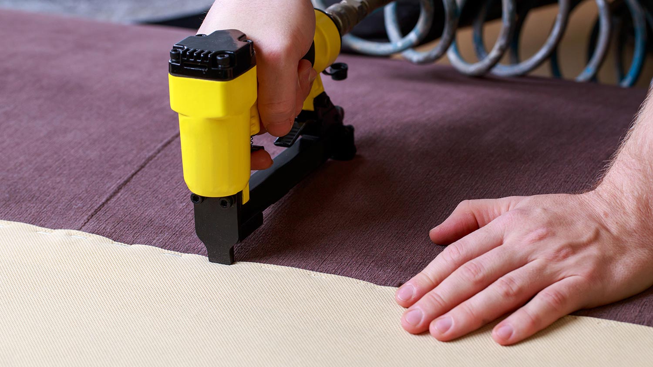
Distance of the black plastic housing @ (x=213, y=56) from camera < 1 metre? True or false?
True
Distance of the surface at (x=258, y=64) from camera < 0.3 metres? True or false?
False
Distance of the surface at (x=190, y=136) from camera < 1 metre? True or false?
True
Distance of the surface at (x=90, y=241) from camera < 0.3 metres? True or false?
False
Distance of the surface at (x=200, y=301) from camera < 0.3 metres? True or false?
False
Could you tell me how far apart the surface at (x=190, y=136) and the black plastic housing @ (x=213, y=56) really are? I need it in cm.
5.6
